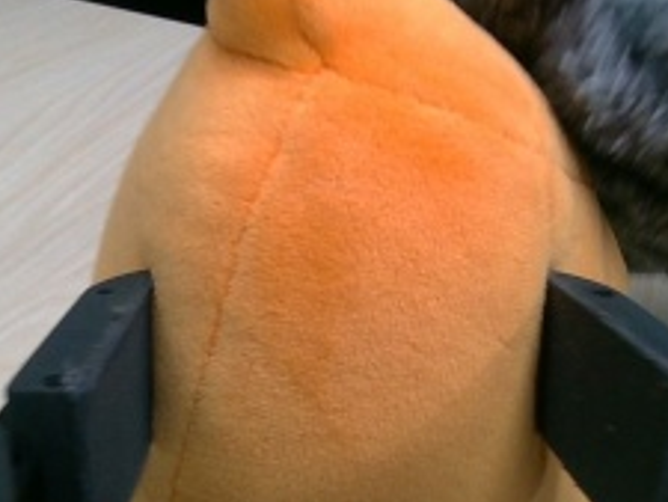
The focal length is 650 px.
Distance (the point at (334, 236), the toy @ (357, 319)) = 1 centimeter
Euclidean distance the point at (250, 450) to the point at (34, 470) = 3 centimeters
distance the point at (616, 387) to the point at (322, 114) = 5 centimeters
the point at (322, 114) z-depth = 9 centimeters
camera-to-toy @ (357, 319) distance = 8 centimeters
